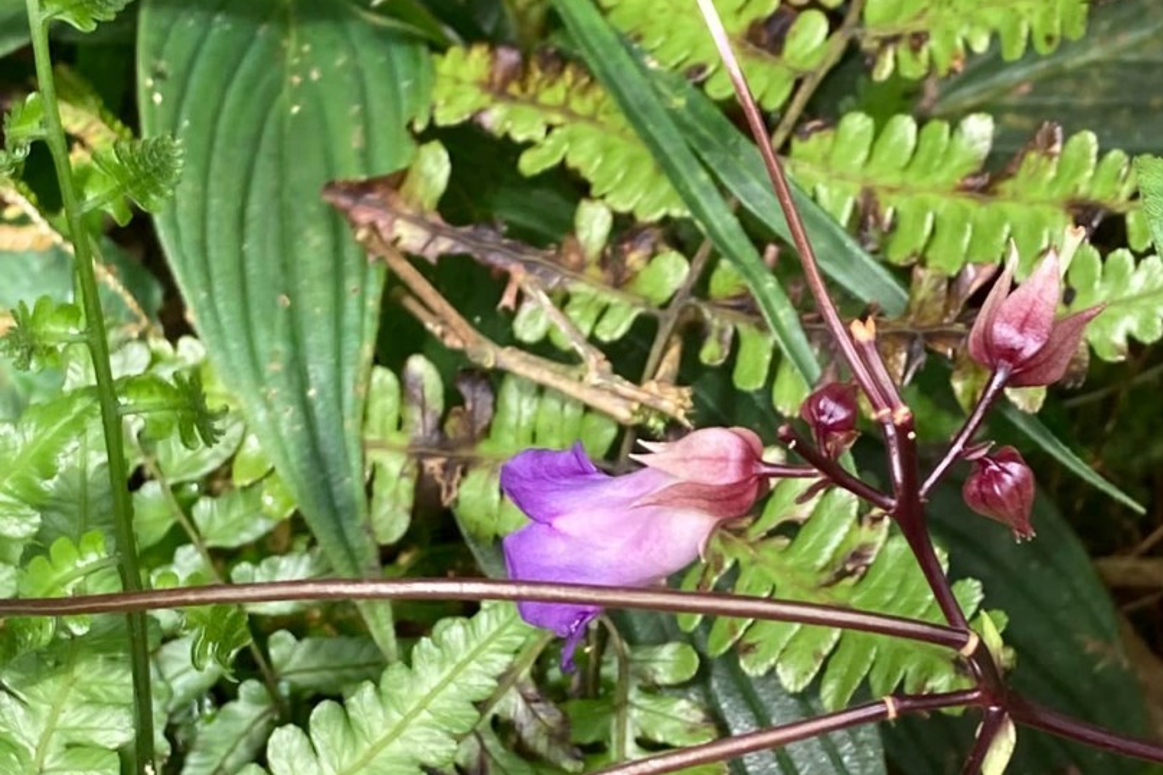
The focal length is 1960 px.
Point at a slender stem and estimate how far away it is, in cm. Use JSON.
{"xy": [95, 360], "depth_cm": 24.2}
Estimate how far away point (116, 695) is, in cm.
24.6
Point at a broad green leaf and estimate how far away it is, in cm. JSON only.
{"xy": [268, 212], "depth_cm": 29.3}
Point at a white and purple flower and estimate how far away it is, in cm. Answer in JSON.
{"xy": [624, 516], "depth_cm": 22.6}
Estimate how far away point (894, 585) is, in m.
0.26
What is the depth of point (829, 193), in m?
0.29
